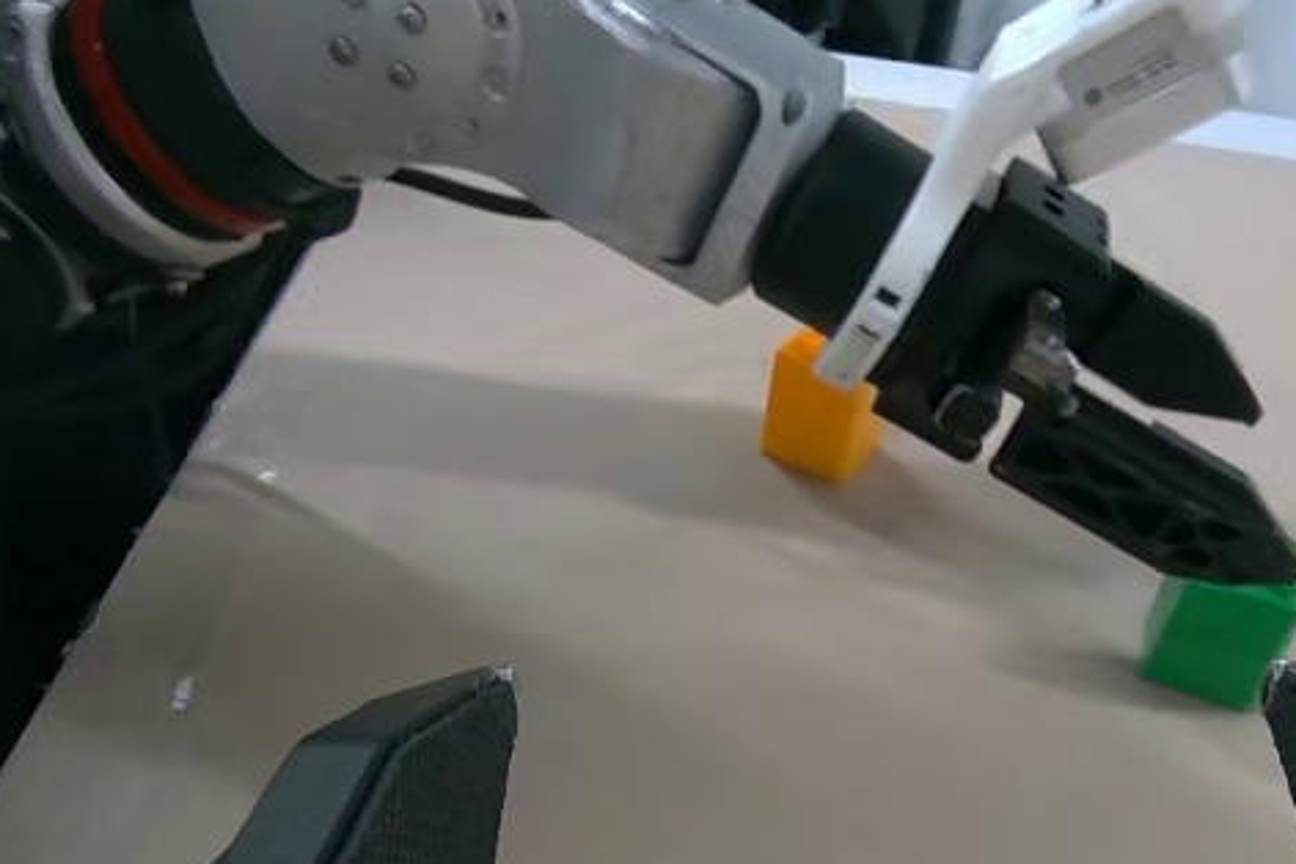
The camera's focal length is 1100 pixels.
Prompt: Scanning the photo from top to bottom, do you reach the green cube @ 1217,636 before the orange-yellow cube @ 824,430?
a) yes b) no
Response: b

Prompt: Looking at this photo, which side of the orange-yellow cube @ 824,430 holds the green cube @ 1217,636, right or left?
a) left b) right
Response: b

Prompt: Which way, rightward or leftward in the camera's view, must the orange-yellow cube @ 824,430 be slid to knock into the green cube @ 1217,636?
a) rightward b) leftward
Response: a

